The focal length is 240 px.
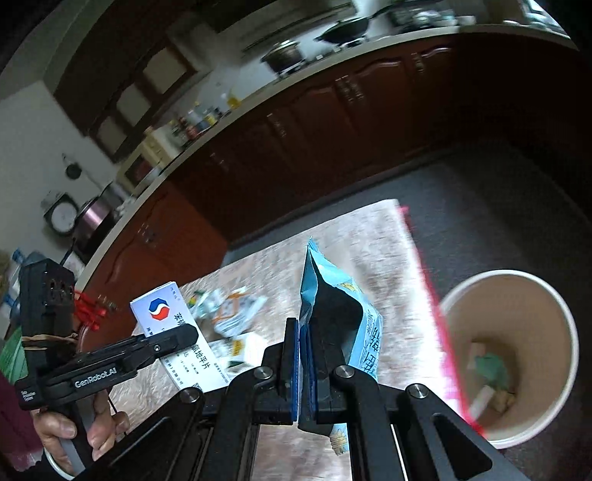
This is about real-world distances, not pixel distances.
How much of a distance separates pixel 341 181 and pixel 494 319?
3.863 ft

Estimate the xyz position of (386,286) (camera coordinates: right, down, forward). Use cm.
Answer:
(11.3, 5.5, 27.6)

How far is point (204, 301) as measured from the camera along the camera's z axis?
43.2 cm

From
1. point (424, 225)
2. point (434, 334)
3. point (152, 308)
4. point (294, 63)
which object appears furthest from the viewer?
point (294, 63)

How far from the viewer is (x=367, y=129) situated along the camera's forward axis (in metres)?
1.152

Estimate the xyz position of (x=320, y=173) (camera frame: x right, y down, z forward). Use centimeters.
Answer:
(14.2, -39.5, 134.8)

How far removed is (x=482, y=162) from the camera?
102.3cm

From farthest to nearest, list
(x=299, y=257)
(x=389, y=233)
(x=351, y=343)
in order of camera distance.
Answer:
(x=299, y=257) → (x=389, y=233) → (x=351, y=343)

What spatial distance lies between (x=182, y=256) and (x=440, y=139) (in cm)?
167.8

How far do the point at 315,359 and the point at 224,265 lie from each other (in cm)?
156.6

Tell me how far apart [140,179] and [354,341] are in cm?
193.5

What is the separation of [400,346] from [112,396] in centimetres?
78.6

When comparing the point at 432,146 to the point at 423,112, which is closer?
the point at 423,112

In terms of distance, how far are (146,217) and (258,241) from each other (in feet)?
2.515

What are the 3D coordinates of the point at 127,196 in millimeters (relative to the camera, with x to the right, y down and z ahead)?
(-1062, -309, 1207)

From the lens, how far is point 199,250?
1418mm

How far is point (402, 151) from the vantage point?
1.217 meters

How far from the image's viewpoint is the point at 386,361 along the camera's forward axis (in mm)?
204

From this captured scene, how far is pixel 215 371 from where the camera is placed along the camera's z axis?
0.171m

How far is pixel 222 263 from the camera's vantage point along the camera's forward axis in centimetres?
157.0

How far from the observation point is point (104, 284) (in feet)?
2.541

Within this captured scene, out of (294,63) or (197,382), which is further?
(294,63)

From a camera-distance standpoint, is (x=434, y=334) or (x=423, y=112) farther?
(x=423, y=112)
